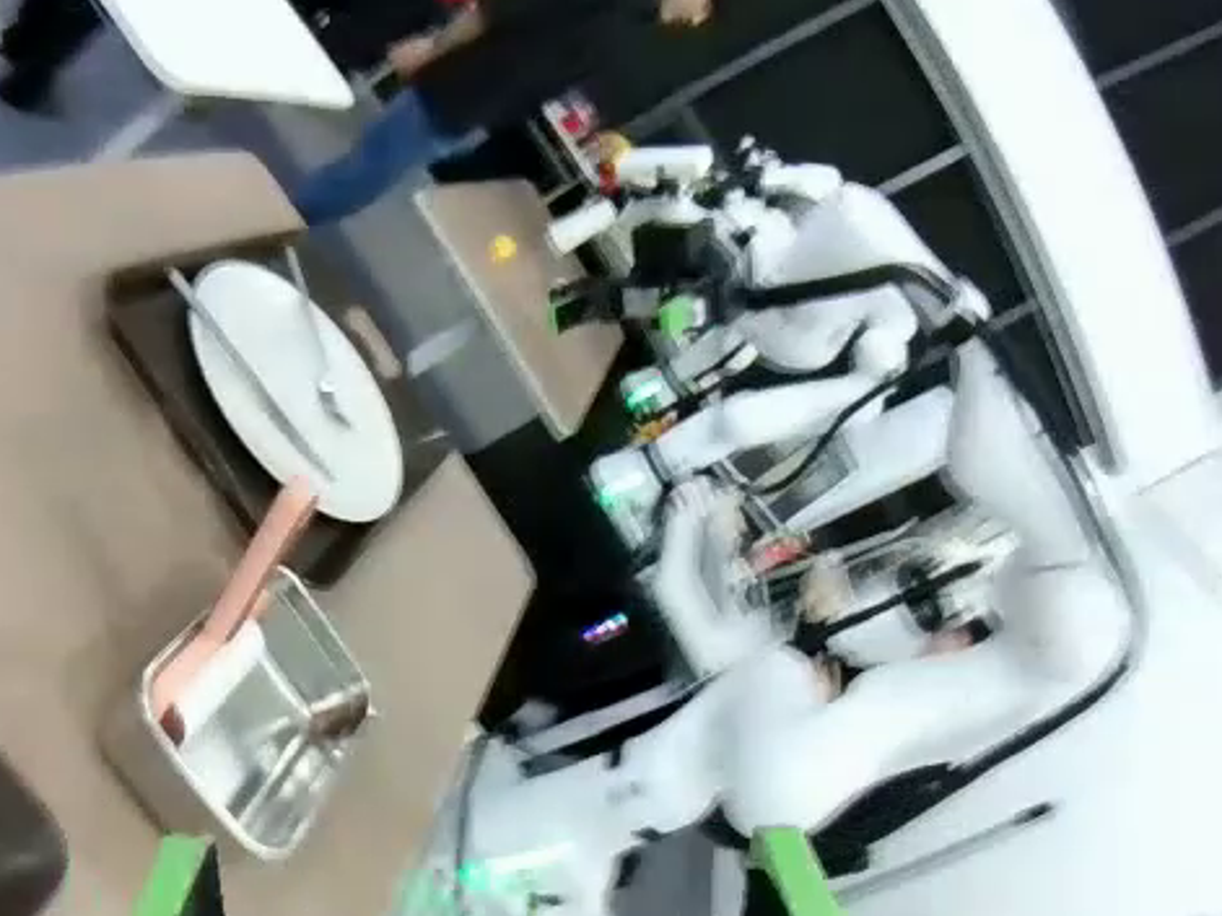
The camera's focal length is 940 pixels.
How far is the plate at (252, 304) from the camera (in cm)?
80.5
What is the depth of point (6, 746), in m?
0.430
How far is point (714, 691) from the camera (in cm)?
97.1
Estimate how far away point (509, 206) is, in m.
2.358
